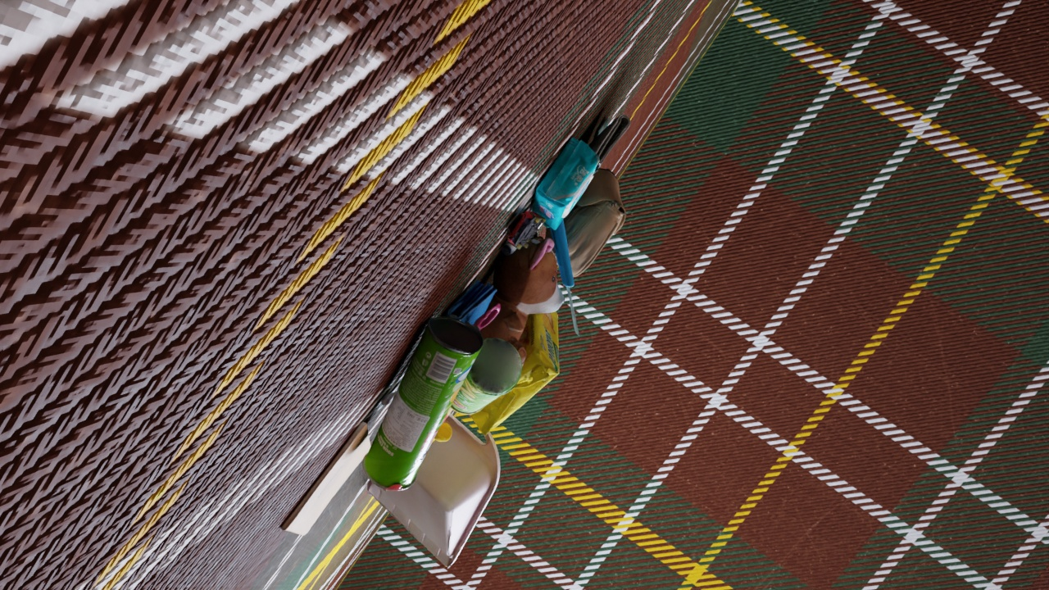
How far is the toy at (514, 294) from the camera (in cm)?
109.7
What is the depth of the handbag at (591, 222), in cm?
120.3
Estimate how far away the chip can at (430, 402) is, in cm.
90.3
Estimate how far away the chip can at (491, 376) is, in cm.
99.8
